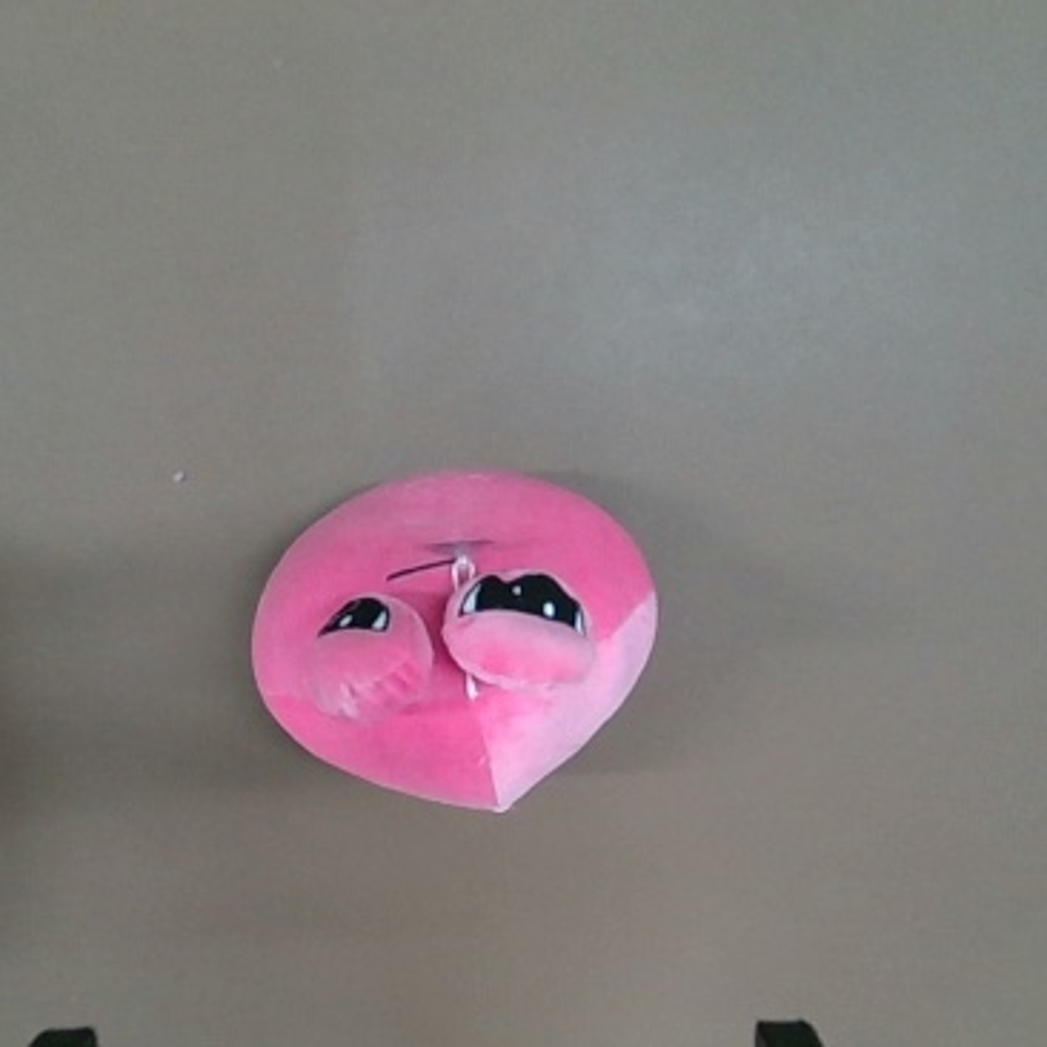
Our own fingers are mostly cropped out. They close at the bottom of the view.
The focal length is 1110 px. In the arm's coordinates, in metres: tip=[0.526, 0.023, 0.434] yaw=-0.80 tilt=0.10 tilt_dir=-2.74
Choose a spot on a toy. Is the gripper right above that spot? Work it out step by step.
Toy: at (456, 625)
Going straight down, the gripper lands at: (492, 662)
Offset right in the picture ≈ -0.014 m
Offset up in the picture ≈ 0.012 m
Picture right, in the arm's axes = (cos(yaw), sin(yaw)) = (cos(-0.80), sin(-0.80)) = (0.697, -0.717)
Picture up, in the arm's axes = (-sin(yaw), cos(yaw)) = (0.717, 0.697)
Move = offset right × picture right + offset up × picture up = -0.014 × (0.697, -0.717) + 0.012 × (0.717, 0.697) = (-0.001, 0.018) m
Goal = tip + move = (0.526, 0.023) + (-0.001, 0.018) = (0.525, 0.041) m
Length of the move = √((-0.001)² + 0.018²) = 0.018 m
Lined up (within 0.02 m)? 0.018 < 0.02, so yes
